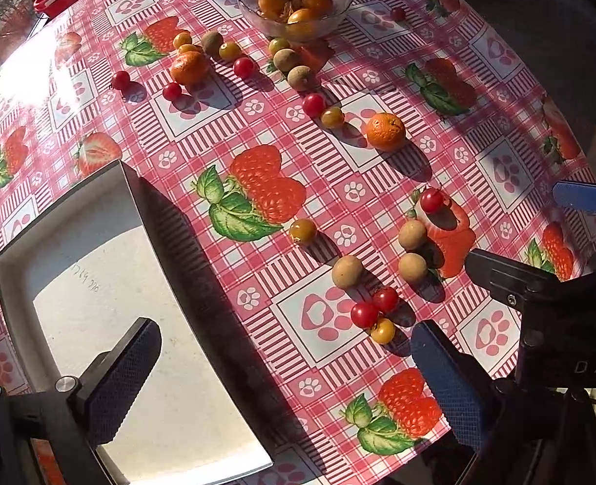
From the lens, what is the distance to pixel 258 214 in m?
0.25

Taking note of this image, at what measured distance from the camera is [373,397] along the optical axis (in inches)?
9.35

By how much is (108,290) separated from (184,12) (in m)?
0.34

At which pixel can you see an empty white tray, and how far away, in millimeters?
(110, 291), 233 millimeters

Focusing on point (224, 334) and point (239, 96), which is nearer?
point (224, 334)

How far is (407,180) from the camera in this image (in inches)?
10.45

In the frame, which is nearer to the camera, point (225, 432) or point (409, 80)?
point (225, 432)

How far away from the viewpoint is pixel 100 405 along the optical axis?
0.06 metres

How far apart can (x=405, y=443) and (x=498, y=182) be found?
0.28 metres

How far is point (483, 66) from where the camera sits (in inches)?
11.07

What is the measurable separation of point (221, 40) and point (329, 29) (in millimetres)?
115

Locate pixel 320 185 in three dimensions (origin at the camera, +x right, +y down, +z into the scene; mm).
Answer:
(20, -49, 259)

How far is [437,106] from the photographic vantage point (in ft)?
0.91

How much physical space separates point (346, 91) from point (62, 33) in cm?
44.6

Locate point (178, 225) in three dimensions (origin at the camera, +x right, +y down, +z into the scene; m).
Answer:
(-0.104, -0.014, 0.248)

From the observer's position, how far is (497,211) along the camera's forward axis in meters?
0.27

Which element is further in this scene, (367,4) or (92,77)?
(367,4)

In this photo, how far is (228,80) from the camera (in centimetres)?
27.0
